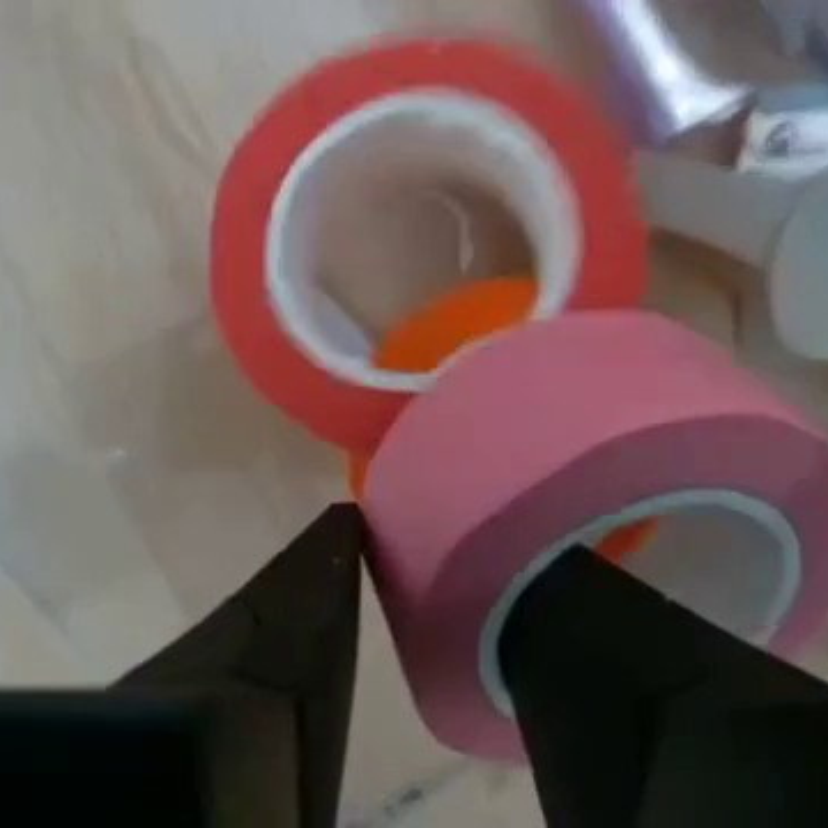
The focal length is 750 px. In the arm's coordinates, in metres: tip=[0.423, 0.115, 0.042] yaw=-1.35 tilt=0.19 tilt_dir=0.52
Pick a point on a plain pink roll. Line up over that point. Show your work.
Plain pink roll: pixel (596, 417)
Spot straight below the gripper: (432, 538)
Error right in the picture ~ 0.016 m
Error up in the picture ~ 0.023 m
Picture right, in the arm's axes = (cos(yaw), sin(yaw)) = (cos(-1.35), sin(-1.35)) = (0.219, -0.976)
Picture up, in the arm's axes = (-sin(yaw), cos(yaw)) = (0.976, 0.219)
Move = error right * picture right + error up * picture up = 0.016 * (0.219, -0.976) + 0.023 * (0.976, 0.219) = (0.026, -0.011) m
Target = tip + move = (0.423, 0.115) + (0.026, -0.011) = (0.449, 0.104) m
Length of the move = sqrt(0.026**2 + (-0.011)**2) = 0.028 m
Already lined up (within 0.02 m)? 0.028 >= 0.02, so no
